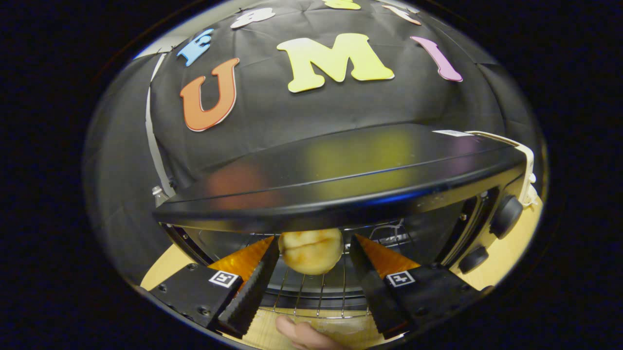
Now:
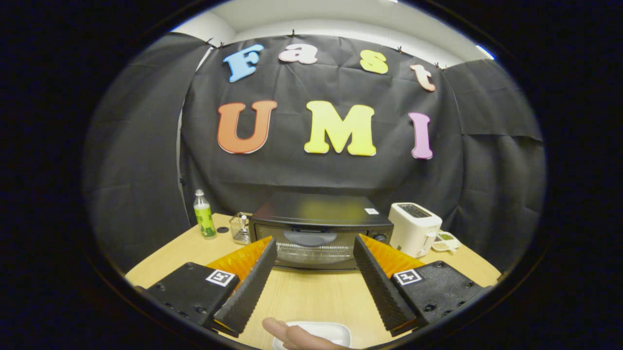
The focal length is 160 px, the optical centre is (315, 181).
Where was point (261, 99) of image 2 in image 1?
[220, 63]
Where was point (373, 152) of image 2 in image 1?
[389, 75]
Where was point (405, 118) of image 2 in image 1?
[409, 41]
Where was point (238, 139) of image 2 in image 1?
[205, 112]
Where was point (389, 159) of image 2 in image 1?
[415, 80]
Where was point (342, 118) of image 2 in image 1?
[330, 47]
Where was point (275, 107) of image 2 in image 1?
[237, 62]
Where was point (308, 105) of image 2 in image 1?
[279, 46]
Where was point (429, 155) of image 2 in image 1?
[459, 78]
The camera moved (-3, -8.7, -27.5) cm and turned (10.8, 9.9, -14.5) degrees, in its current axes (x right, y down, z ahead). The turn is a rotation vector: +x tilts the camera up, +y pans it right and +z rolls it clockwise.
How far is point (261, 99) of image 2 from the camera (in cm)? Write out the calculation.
Same point in image 1: (220, 63)
Lens distortion: too large to triangulate
Depth by eye: about 70.5 cm
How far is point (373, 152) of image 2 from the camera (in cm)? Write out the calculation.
Same point in image 1: (389, 75)
Lens distortion: too large to triangulate
Depth by eye: about 73.8 cm
